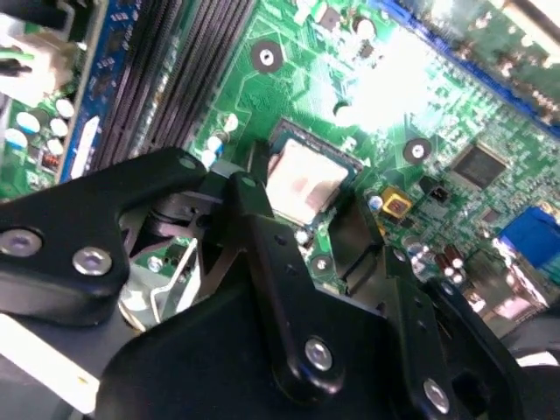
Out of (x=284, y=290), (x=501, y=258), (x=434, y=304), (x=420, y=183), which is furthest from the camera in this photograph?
(x=501, y=258)

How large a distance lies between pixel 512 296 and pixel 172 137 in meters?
0.164

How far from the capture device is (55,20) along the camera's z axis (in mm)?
100

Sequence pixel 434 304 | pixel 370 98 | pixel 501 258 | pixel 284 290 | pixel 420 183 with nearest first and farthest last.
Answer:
pixel 284 290, pixel 434 304, pixel 370 98, pixel 420 183, pixel 501 258

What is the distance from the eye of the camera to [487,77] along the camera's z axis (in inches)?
4.85

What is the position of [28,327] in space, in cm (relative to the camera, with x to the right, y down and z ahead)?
(-4.4, 2.1, 6.0)

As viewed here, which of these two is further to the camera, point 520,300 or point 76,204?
point 520,300

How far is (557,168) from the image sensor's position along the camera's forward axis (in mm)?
156

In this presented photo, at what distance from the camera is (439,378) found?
7.3 cm

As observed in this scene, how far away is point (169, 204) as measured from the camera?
10.3 centimetres

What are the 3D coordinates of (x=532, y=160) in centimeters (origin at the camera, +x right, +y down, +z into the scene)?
(11.4, -2.1, 15.4)

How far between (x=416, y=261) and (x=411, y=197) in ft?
0.129

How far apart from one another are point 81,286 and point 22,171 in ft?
0.416

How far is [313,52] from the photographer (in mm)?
128

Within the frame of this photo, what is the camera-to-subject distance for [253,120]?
5.61 inches

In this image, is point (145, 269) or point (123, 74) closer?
point (123, 74)

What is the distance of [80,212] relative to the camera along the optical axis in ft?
0.241

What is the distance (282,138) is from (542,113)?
93 millimetres

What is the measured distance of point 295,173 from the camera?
0.487 ft

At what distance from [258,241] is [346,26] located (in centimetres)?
8.8

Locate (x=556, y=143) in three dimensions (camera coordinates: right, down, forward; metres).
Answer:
(0.121, -0.028, 0.149)

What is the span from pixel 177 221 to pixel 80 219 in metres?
0.038

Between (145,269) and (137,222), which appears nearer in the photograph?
(137,222)
